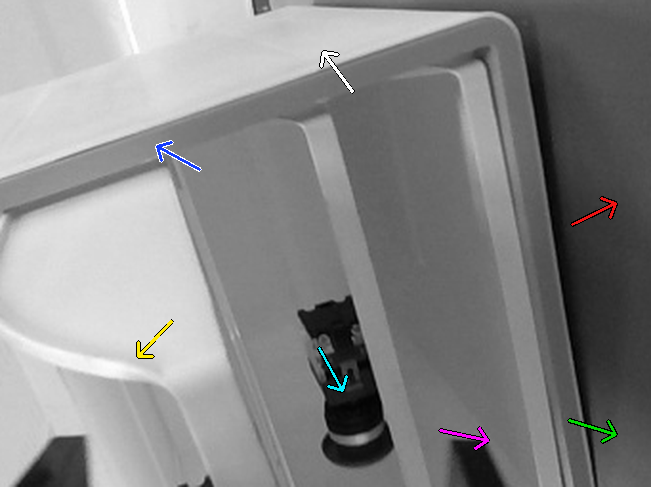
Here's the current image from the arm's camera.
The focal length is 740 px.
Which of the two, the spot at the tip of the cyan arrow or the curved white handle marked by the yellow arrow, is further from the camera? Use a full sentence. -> Comparing the spot at the tip of the cyan arrow with the curved white handle marked by the yellow arrow, the object at greater depth is the spot at the tip of the cyan arrow.
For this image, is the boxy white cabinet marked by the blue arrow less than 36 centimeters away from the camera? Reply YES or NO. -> YES
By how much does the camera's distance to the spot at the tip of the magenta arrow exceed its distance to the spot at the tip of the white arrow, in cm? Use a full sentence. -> The range offset of the spot at the tip of the magenta arrow beyond the spot at the tip of the white arrow is 12.1 centimeters.
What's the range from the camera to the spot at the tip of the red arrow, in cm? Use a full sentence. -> The spot at the tip of the red arrow is at a depth of 28.0 centimeters.
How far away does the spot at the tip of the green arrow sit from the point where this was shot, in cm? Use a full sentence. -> The distance from the camera to the spot at the tip of the green arrow comes out to 34.2 centimeters.
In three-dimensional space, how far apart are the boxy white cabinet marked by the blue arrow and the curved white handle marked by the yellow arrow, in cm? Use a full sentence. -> The segment joining the boxy white cabinet marked by the blue arrow and the curved white handle marked by the yellow arrow has a length of 13.3 centimeters.
